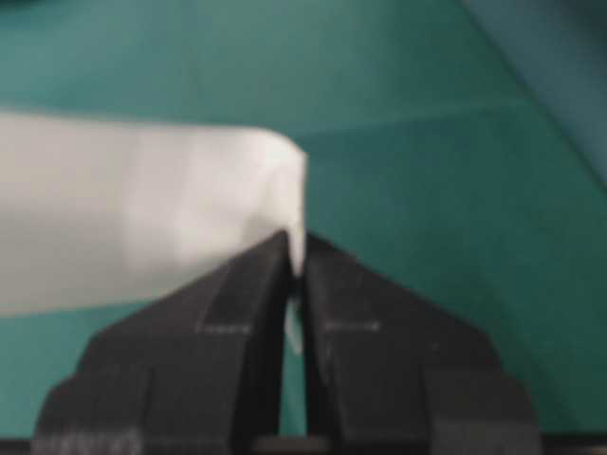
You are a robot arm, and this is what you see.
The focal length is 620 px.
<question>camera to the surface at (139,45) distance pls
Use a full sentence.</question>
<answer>The surface at (139,45) appears at a camera distance of 346 millimeters.</answer>
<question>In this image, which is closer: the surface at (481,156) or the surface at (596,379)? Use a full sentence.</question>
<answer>Between the surface at (596,379) and the surface at (481,156), the nearer to the camera turns out to be the surface at (596,379).</answer>
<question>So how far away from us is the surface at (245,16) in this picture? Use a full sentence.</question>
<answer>The surface at (245,16) appears at a camera distance of 367 millimeters.</answer>
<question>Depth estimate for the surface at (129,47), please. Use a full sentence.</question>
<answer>The surface at (129,47) lies at roughly 345 millimeters from the camera.</answer>
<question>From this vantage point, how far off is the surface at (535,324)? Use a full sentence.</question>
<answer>From the viewpoint of this photo, the surface at (535,324) is 248 millimeters away.</answer>
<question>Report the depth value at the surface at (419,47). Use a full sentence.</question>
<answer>From the lens, the surface at (419,47) is about 359 millimeters away.</answer>
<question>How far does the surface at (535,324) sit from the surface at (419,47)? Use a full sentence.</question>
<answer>The Euclidean distance from the surface at (419,47) to the surface at (535,324) measures 185 millimeters.</answer>
